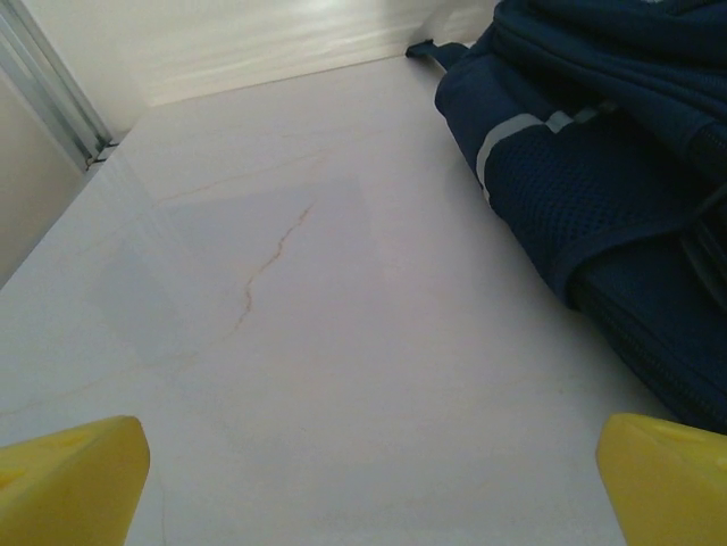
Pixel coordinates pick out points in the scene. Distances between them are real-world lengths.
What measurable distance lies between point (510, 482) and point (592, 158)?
0.406 ft

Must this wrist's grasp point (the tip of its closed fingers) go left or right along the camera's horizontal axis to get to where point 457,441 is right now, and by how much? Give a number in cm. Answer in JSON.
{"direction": "right", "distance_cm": 3.2}

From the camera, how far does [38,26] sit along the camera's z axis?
411mm

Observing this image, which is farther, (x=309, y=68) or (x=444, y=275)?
(x=309, y=68)

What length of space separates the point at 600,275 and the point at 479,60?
6.19 inches

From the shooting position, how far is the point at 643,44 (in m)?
0.164

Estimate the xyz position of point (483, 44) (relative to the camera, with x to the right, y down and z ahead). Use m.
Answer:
(0.069, -0.131, 0.258)

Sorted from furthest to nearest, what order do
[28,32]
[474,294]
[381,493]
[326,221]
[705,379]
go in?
[28,32] > [326,221] > [474,294] > [381,493] > [705,379]

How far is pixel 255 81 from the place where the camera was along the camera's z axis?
0.444 metres

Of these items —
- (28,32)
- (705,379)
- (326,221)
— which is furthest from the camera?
(28,32)

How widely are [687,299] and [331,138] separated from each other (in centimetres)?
26.3

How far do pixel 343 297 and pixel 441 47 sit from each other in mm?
274

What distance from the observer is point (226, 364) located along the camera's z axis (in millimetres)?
209

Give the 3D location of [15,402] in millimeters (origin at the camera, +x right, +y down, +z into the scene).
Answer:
(-175, 66, 221)

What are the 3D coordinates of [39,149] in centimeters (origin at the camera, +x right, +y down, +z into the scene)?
(-30.5, -11.3, 41.4)

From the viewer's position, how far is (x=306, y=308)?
0.223 meters

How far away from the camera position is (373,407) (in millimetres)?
178

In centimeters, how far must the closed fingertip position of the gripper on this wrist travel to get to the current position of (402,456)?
7.7

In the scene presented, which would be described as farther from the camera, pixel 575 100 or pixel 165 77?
pixel 165 77

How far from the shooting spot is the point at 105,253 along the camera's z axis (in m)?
0.297

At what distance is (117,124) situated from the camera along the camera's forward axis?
479 mm

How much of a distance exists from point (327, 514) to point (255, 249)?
0.511 ft

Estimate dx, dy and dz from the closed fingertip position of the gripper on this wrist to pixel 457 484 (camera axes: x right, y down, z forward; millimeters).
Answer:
(30, 38, 59)

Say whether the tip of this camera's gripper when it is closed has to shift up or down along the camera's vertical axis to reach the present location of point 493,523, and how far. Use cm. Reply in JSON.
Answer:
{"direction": "down", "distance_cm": 4.6}

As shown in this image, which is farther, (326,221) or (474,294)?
(326,221)

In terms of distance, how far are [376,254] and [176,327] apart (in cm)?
11.2

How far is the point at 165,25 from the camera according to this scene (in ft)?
1.344
